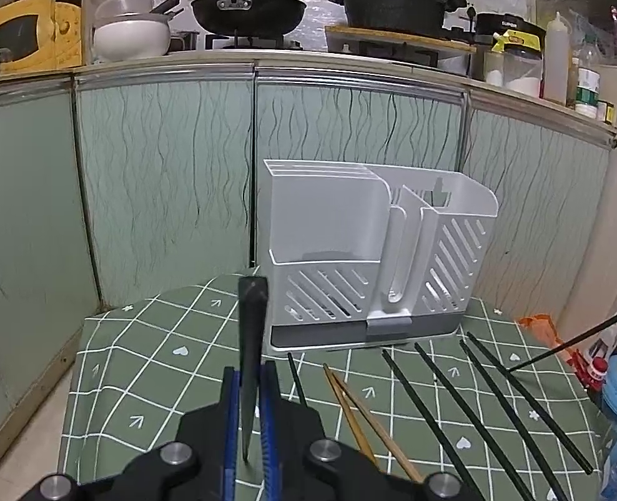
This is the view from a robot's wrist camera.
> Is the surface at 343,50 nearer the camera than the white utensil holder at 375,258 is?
no
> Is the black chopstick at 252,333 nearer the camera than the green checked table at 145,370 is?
yes
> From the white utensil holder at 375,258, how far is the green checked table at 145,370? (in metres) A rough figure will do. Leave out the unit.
0.25
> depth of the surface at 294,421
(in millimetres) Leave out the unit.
87
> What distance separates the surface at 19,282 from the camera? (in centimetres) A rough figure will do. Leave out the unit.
65
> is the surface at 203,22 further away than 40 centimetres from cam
yes
